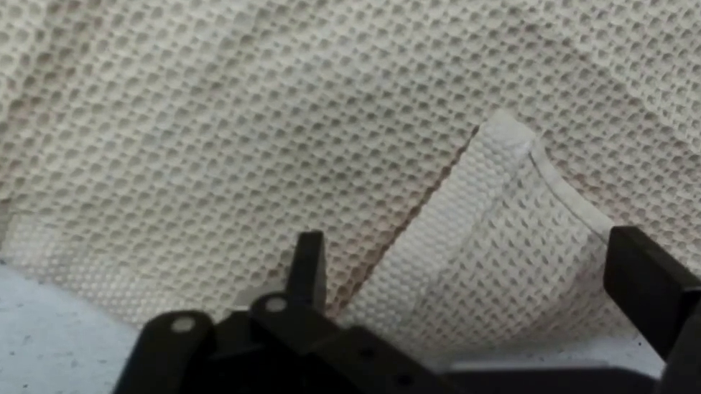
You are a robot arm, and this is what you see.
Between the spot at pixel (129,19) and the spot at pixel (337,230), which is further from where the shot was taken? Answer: I think the spot at pixel (337,230).
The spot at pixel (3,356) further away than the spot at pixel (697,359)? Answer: yes
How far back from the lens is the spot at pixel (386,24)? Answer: 5.9 in.
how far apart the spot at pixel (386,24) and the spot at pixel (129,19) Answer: Around 2.8 in, point to point.
